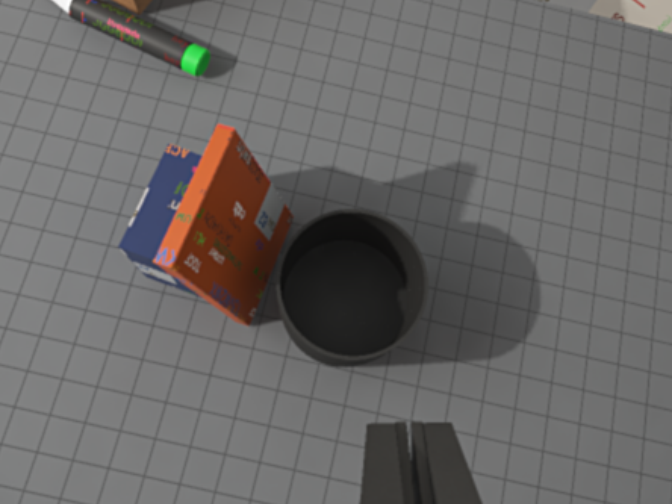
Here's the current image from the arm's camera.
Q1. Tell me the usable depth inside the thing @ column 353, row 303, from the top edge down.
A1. 5cm

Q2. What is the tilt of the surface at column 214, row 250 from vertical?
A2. 15°

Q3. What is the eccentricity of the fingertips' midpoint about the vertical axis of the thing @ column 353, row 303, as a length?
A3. 6cm

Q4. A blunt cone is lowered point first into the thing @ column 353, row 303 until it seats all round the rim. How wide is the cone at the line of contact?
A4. 6cm

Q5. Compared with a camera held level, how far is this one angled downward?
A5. 76°

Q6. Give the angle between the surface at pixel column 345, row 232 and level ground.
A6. 88°

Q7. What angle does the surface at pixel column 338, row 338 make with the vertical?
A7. 90°

